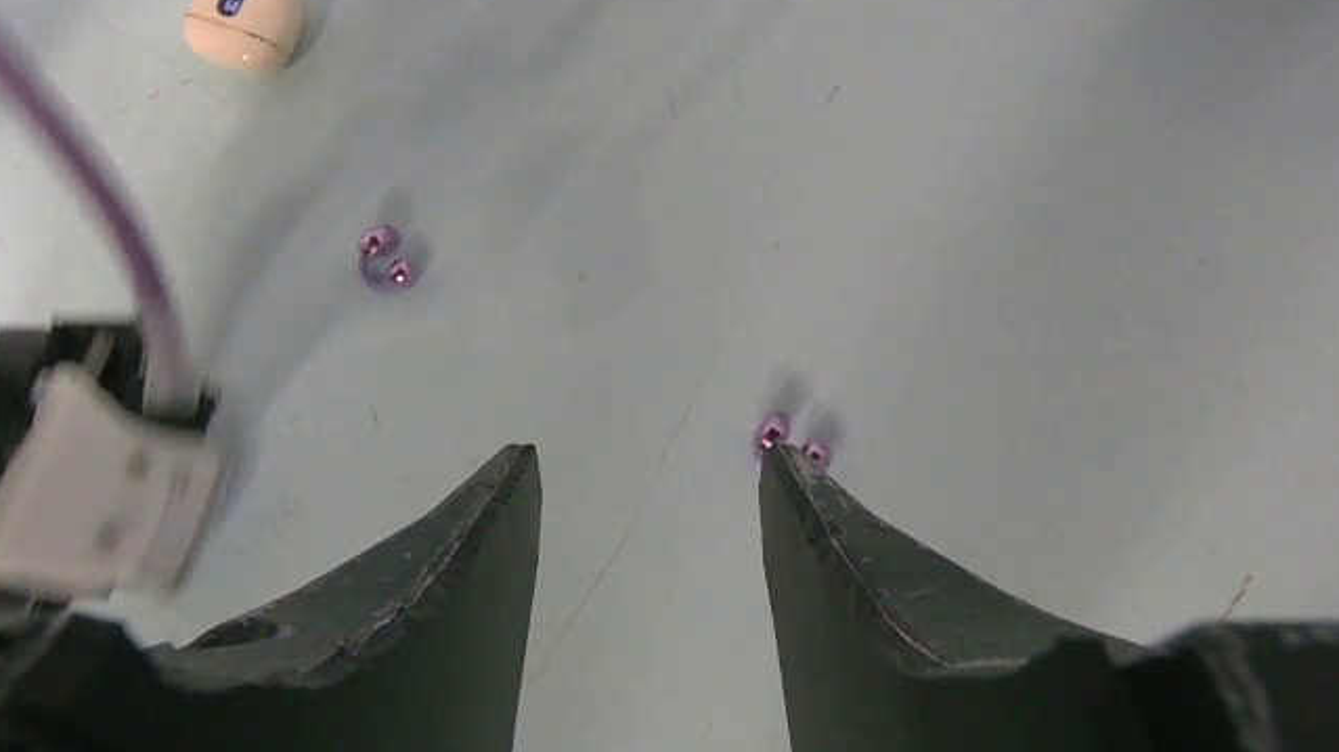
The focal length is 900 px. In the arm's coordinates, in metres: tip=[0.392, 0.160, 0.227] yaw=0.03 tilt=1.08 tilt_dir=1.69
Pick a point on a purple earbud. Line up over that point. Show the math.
Purple earbud: pixel (388, 279)
Where the gripper would land: (747, 500)
Error right in the picture ~ -0.153 m
Error up in the picture ~ 0.096 m
Picture right, in the arm's axes = (cos(yaw), sin(yaw)) = (cos(0.03), sin(0.03)) = (1.000, 0.030)
Picture up, in the arm's axes = (-sin(yaw), cos(yaw)) = (-0.030, 1.000)
Move = error right * picture right + error up * picture up = -0.153 * (1.000, 0.030) + 0.096 * (-0.030, 1.000) = (-0.156, 0.091) m
New position = tip + move = (0.392, 0.160) + (-0.156, 0.091) = (0.236, 0.251) m
Length of the move = sqrt((-0.156)**2 + 0.091**2) = 0.181 m
Lined up before the move (within 0.02 m)? 0.181 >= 0.02, so no
